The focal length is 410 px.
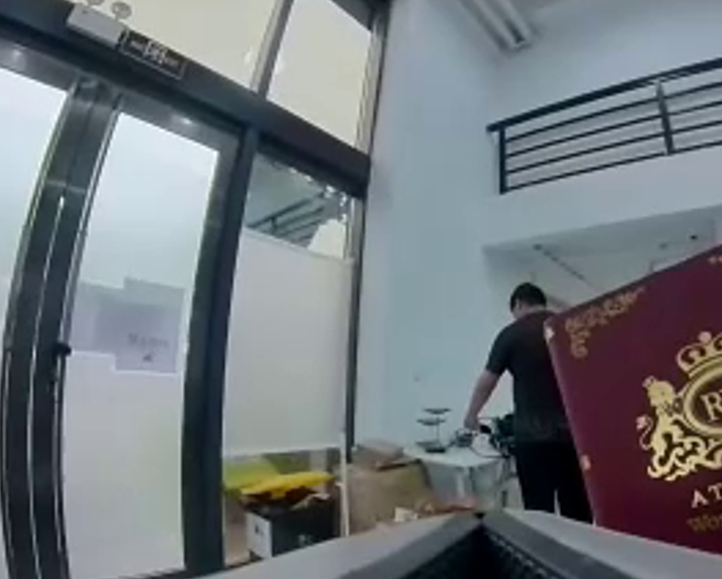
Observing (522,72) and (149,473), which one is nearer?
(149,473)

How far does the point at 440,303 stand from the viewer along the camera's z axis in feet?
10.07

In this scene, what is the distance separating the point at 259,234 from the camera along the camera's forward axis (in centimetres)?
249.5

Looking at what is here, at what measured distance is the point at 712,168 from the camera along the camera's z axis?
2.19 meters

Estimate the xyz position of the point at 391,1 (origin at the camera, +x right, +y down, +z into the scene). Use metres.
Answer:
(0.161, -2.680, 3.478)

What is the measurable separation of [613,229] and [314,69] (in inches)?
101.30

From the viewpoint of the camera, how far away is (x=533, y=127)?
3597mm

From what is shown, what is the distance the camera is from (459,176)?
3.44 metres

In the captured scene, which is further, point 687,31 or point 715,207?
point 687,31

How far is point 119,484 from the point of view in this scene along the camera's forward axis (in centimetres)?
176.4

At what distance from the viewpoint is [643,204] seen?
2.55m

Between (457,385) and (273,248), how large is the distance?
1.71m

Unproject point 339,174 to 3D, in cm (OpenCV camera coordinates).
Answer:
(-16.6, -79.8, 288.8)

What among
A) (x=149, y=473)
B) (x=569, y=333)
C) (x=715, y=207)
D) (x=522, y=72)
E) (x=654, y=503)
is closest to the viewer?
(x=654, y=503)

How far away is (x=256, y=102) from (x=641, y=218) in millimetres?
2713

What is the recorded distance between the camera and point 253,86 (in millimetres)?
2504

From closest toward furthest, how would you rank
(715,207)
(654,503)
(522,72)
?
(654,503) → (715,207) → (522,72)

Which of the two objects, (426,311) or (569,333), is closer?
(569,333)

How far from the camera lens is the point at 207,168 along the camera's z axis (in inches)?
89.50

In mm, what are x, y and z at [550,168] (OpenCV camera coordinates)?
(1663, -1125, 3403)

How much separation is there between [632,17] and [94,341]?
15.728 ft

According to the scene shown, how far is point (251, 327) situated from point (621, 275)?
4.43 meters

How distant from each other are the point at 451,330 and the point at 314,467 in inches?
55.65
